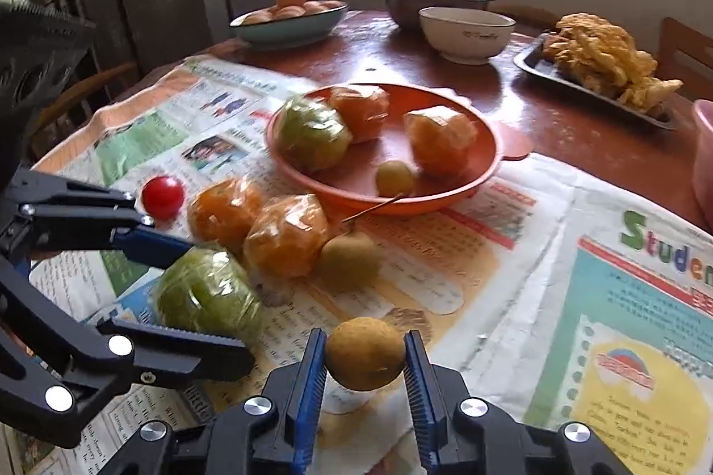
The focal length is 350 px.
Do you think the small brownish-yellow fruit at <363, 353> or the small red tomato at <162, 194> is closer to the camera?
the small brownish-yellow fruit
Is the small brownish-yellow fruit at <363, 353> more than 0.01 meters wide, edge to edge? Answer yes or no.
yes
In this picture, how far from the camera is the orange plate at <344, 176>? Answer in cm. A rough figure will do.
21 centimeters
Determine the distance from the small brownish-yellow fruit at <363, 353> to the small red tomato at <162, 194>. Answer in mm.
167 millimeters
